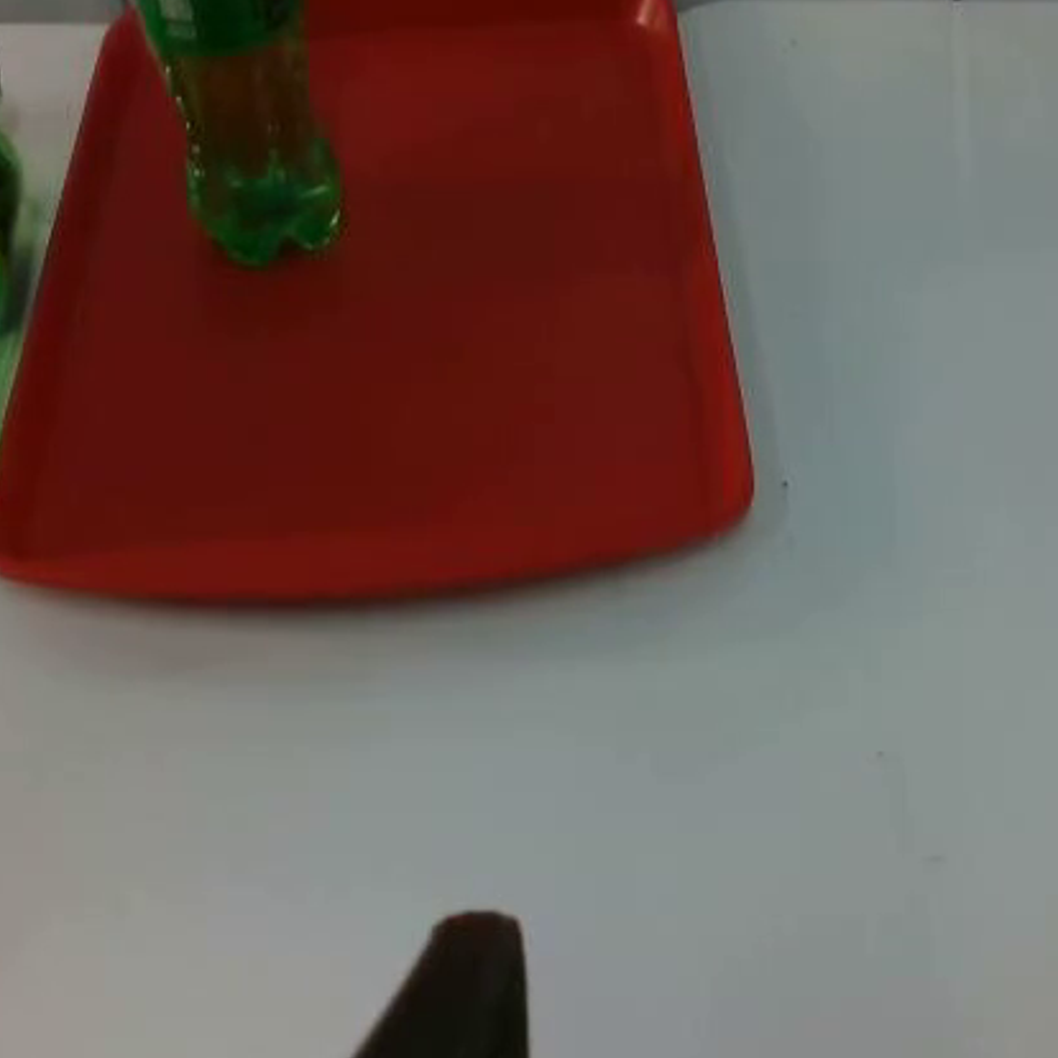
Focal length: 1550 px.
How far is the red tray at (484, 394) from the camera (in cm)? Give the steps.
Actual span ≈ 25.6 cm
Edge pixels: (37, 315), (708, 223)
Apparent span = √((708 - 37)² + (315 - 223)²) = 677 px
Distance from the camera = focal length · actual span / apparent span = 1550 · 25.6 / 677 = 58.6 cm
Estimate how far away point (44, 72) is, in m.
0.710
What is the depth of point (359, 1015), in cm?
41.1
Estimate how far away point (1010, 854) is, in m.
0.434
